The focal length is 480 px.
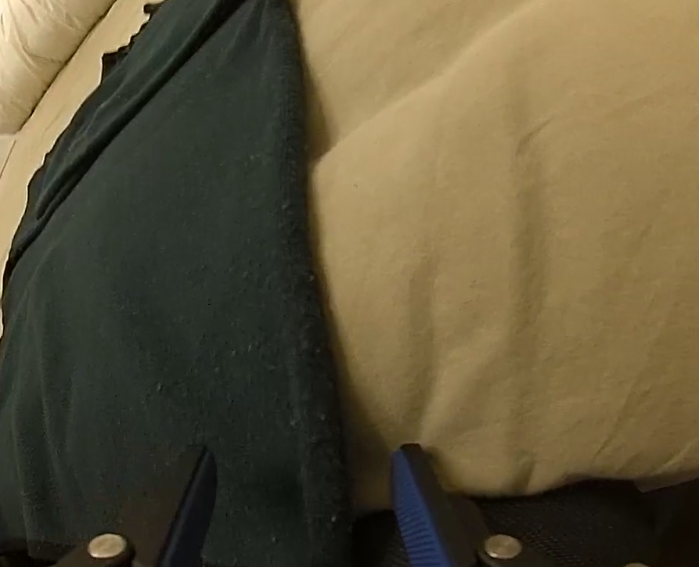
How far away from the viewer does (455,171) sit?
0.394 feet

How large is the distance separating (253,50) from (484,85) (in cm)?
14.0

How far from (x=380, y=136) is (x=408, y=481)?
9.8 cm

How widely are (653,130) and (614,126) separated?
0.033 ft

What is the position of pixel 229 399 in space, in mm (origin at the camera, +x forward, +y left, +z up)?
(147, 38, -37)

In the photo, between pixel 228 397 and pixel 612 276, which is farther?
pixel 228 397

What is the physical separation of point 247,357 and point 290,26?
5.98 inches

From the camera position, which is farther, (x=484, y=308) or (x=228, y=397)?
(x=228, y=397)

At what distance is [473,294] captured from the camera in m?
0.111

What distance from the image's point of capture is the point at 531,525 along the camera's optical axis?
3.77 inches

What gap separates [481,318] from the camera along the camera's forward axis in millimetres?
110

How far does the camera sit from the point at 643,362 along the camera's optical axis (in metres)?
0.088

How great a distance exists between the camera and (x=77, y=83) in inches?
31.54

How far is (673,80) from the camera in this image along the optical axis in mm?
86

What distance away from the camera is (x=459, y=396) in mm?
111

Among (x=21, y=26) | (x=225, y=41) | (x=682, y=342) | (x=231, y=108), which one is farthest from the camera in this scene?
(x=21, y=26)

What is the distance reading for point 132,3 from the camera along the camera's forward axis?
0.778 m

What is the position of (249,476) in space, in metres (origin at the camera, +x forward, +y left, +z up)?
(0.131, 0.029, -0.057)

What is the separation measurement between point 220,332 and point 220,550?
0.238ft

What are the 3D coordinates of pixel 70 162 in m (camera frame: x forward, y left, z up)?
(0.384, 0.254, 0.119)

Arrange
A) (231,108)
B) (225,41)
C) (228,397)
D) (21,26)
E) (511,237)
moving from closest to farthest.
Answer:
1. (511,237)
2. (228,397)
3. (231,108)
4. (225,41)
5. (21,26)

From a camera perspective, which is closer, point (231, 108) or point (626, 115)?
point (626, 115)

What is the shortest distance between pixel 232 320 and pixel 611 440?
119mm
